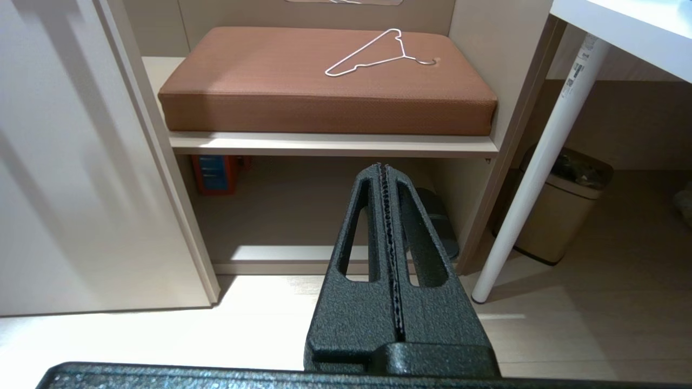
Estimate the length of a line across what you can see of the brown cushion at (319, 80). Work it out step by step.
True size ≈ 66.8 cm
Endpoints: (168, 78), (485, 83)
Apparent size = √((485 − 168)² + (83 − 78)²) = 317 px
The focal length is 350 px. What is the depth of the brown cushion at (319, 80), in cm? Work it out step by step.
Depth = focal length × true size / apparent size = 350 × 66.8 / 317 = 73.8 cm
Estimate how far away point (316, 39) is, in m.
0.91
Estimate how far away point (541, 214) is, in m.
0.94
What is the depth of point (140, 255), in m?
0.74
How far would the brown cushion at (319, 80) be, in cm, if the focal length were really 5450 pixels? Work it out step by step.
Depth = focal length × true size / apparent size = 5450 × 66.8 / 317 = 1148.5 cm
